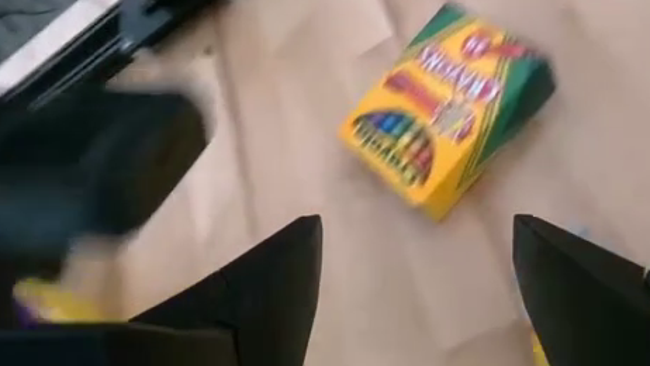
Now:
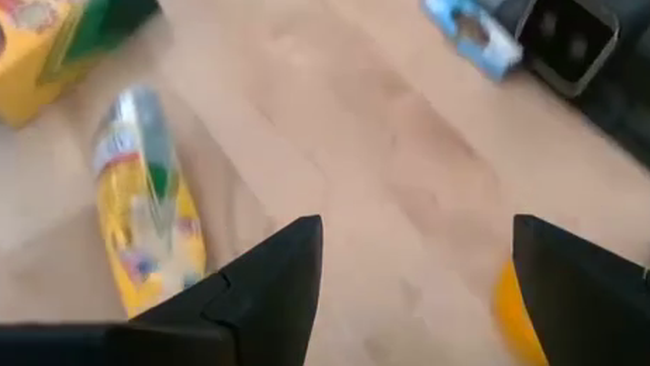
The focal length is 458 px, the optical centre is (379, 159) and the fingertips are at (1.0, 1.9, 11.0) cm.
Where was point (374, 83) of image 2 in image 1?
out of view
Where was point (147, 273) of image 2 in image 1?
out of view
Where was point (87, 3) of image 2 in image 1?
[498, 106]
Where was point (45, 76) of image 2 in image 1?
[463, 180]
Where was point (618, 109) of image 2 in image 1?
out of view
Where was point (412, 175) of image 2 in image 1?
out of view
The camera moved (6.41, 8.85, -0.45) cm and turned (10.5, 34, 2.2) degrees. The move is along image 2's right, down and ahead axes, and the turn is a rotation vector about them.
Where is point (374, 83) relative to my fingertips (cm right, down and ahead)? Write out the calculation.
Match in image 1: out of view, so can't triangulate
Depth by eye ≈ 23.0 cm
Right of the camera = (x − centre x) × depth ÷ focal length = (374 − 379) × 23.0 ÷ 458 = -0.3 cm
Down from the camera = (y − centre y) × depth ÷ focal length = (83 − 159) × 23.0 ÷ 458 = -3.8 cm
Offset = (right, down, depth) − fingertips = (-0.3, -3.8, 23.0) − (1.0, 1.9, 11.0) = (-1.3, -5.7, 12.0) cm
Between the fingers? no
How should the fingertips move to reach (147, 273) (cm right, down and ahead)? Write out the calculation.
Match in image 1: out of view, so can't triangulate
Depth by eye ≈ 14.4 cm
Right of the camera = (x − centre x) × depth ÷ focal length = (147 − 379) × 14.4 ÷ 458 = -7.3 cm
Down from the camera = (y − centre y) × depth ÷ focal length = (273 − 159) × 14.4 ÷ 458 = 3.6 cm
Offset = (right, down, depth) − fingertips = (-7.3, 3.6, 14.4) − (1.0, 1.9, 11.0) = (-8.3, 1.7, 3.4) cm
Between the fingers? no
